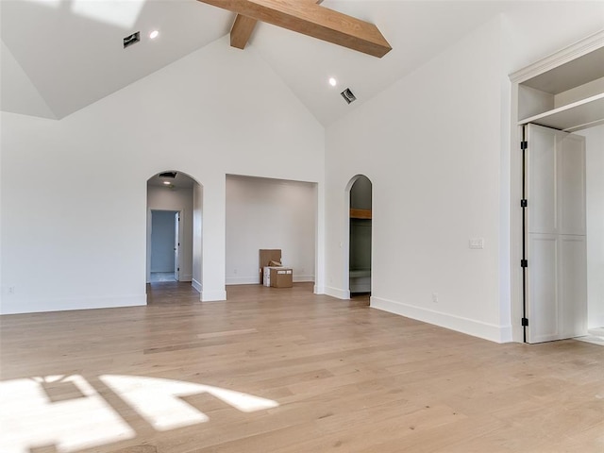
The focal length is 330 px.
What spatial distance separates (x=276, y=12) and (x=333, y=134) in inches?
122

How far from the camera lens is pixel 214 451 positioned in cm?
170

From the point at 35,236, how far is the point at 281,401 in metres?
4.89

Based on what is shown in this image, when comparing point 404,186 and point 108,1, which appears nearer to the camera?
point 108,1

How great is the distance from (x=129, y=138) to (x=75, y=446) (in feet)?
16.3

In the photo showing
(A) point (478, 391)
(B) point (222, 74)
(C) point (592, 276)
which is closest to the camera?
(A) point (478, 391)

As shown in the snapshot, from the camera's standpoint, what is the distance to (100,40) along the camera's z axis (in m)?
4.22

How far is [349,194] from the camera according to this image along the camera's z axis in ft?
22.3

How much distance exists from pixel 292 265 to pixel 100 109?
5795 millimetres

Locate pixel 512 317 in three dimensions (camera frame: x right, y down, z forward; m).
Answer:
(2.39, 1.03, 3.72)

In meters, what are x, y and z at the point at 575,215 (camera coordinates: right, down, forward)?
(3.36, -0.13, 4.04)

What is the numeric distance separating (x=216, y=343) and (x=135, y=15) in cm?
415

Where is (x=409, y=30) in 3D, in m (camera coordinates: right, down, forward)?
(1.43, -2.62, 4.39)

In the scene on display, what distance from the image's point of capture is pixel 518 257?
3730 mm

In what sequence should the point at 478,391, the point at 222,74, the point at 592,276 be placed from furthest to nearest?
the point at 222,74
the point at 592,276
the point at 478,391

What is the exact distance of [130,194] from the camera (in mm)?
5559

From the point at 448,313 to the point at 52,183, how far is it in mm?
6115

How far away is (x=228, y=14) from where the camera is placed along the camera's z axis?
557 centimetres

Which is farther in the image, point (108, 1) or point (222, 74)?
point (222, 74)

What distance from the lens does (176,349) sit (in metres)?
3.32

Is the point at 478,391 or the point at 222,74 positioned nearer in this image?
the point at 478,391

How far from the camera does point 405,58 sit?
480 cm

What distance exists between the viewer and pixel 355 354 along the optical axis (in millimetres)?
3215
